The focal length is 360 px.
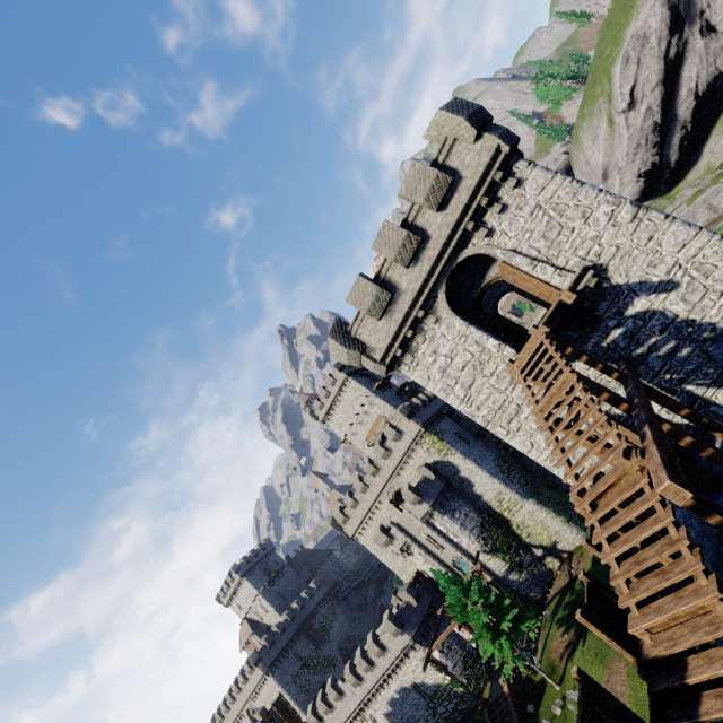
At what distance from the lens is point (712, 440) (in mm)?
12039

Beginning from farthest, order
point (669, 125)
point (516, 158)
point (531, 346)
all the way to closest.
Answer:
point (669, 125) → point (516, 158) → point (531, 346)

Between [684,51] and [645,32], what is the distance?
246 inches

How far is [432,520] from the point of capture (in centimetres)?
4159

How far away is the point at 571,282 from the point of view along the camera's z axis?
13016mm

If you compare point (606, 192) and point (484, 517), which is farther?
point (484, 517)

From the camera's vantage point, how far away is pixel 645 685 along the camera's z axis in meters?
19.9

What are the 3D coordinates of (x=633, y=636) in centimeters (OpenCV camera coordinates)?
(498, 504, 663)

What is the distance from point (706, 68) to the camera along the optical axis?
50.0 m

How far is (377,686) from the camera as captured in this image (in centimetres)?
4197

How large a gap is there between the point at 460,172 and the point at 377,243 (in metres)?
4.20

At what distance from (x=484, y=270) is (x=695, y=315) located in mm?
7298

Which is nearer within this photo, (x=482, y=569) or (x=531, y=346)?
(x=531, y=346)

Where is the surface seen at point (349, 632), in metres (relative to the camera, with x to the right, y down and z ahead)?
(-2.31, 52.72, 70.44)

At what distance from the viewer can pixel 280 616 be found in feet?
240

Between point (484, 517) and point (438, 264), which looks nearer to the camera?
point (438, 264)

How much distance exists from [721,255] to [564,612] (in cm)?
3209

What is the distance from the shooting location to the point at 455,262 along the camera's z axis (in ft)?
49.6

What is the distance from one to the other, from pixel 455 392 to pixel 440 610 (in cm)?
3430

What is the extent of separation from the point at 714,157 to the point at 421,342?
69677 millimetres

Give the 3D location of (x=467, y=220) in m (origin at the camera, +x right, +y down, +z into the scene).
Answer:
(4.22, -5.62, 14.45)

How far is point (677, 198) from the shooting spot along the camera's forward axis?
178ft

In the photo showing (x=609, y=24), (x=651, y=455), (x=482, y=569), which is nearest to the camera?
(x=651, y=455)
